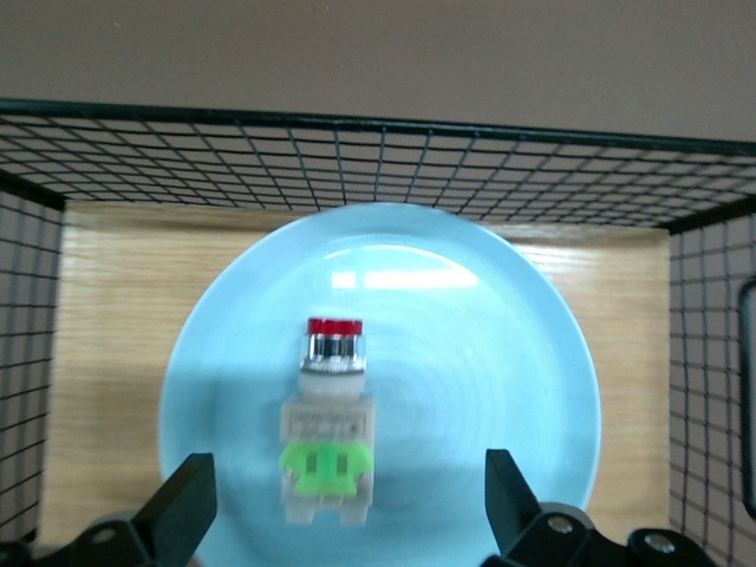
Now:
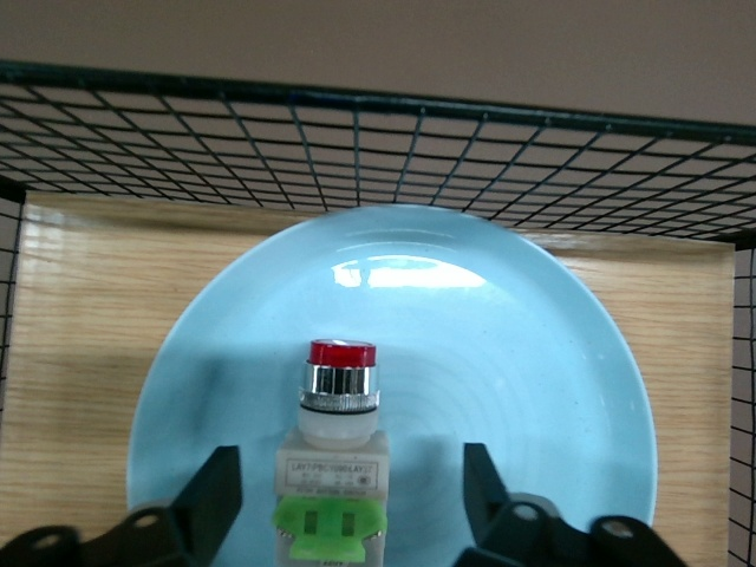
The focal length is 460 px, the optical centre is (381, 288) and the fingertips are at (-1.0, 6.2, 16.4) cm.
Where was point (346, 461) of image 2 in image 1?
[339, 413]
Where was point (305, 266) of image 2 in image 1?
[302, 257]
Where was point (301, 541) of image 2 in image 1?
[304, 479]
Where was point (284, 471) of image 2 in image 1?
[288, 422]
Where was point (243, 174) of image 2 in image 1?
[250, 180]
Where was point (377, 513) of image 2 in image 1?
[366, 455]
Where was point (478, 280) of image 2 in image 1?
[451, 266]
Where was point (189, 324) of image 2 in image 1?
[205, 308]
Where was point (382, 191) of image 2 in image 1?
[363, 192]
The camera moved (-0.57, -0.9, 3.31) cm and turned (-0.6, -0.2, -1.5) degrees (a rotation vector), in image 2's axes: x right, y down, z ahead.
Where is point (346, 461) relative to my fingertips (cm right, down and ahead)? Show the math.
Same point in image 1: (339, 413)
Lens distortion: small
Corrected for the turn = (339, 413) rotated by (0.6, 0.2, 1.5) degrees = (338, 407)
Parallax in y = 407 - 461 = -54 px
Pixels from centre = 407 - 288 = 119 px
Depth = (focal length × move down - pixels from centre × move ahead) / parallax = (460 × (-0.9) - 119 × 3.31) / (-54) = (-414 - 393.89) / (-54) = -807.89 / (-54) = 15.0 cm
Right of the camera = (x - centre x) × depth / focal length = (346 - 381) × 15.0 / 460 = -1.1 cm
Down from the camera = (y - centre y) × depth / focal length = (461 - 288) × 15.0 / 460 = 5.6 cm
Offset = (right, down, depth) - fingertips = (-1.1, 5.6, 15.0) - (-1.0, 6.2, 16.4) = (-0.1, -0.6, -1.4) cm
Between the fingers? yes
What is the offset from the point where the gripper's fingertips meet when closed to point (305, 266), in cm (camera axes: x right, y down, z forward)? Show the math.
Same point in image 1: (302, 257)
Lens distortion: small
Corrected for the turn = (302, 257) rotated by (0.6, 0.2, 1.5) degrees = (304, 250)
Parallax in y = 250 - 266 = -16 px
Pixels from centre = 250 - 288 = -38 px
Depth = (focal length × move down - pixels from centre × move ahead) / parallax = (460 × (-0.9) - (-38) × 3.31) / (-16) = (-414 - (-125.78)) / (-16) = -288.22 / (-16) = 18.0 cm
Right of the camera = (x - centre x) × depth / focal length = (305 - 381) × 18.0 / 460 = -3.0 cm
Down from the camera = (y - centre y) × depth / focal length = (266 - 288) × 18.0 / 460 = -0.9 cm
Offset = (right, down, depth) - fingertips = (-3.0, -0.9, 18.0) - (-1.0, 6.2, 16.4) = (-2.0, -7.1, 1.6) cm
Between the fingers? no
